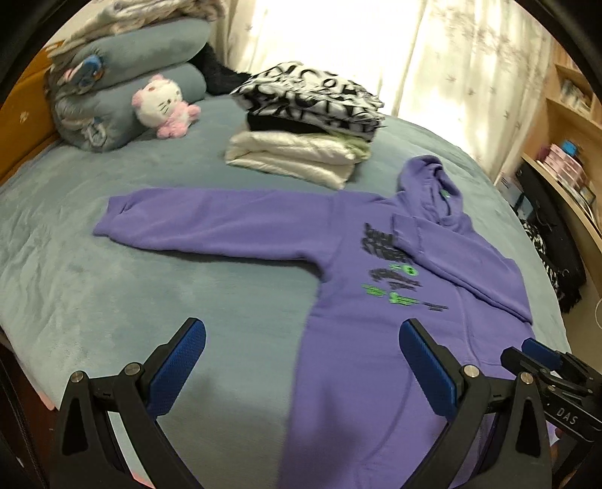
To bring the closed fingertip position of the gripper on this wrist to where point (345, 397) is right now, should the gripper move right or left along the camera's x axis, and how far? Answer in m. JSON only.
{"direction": "right", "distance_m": 0.044}

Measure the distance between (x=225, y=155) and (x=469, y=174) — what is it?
940 millimetres

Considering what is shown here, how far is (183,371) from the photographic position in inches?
3.08

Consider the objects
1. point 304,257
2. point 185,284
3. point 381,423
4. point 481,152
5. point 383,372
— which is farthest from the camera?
point 481,152

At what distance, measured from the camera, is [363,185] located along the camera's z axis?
49.3 centimetres

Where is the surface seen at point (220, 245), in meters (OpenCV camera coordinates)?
(-0.104, -0.012, 0.292)

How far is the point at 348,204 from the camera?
40.8 cm

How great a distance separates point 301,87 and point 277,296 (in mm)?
396

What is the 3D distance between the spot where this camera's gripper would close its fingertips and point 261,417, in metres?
0.128

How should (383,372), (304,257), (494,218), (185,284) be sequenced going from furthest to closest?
(494,218) > (304,257) > (185,284) > (383,372)

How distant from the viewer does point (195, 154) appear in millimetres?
481

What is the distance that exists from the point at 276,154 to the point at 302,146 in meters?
0.061

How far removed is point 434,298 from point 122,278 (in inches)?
17.48

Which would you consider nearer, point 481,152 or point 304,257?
point 304,257

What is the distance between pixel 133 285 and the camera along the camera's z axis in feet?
0.779

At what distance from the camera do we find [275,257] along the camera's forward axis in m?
0.298

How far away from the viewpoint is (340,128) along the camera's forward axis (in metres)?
0.399

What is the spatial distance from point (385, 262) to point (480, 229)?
1.333 feet

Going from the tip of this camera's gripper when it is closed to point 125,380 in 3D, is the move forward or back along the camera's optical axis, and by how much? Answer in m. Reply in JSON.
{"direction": "back", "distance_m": 0.079}

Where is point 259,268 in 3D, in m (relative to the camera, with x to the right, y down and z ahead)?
(-0.052, 0.018, 0.296)

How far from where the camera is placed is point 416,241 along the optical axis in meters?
0.373

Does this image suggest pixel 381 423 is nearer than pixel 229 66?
Yes

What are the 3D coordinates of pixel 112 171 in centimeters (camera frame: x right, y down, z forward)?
(-46.2, -20.5, 40.1)

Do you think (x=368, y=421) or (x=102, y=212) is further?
(x=102, y=212)

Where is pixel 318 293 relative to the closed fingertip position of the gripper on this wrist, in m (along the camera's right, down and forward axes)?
(0.023, 0.013, 0.152)

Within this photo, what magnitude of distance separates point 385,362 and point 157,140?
0.735 meters

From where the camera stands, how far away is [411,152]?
2.351 feet
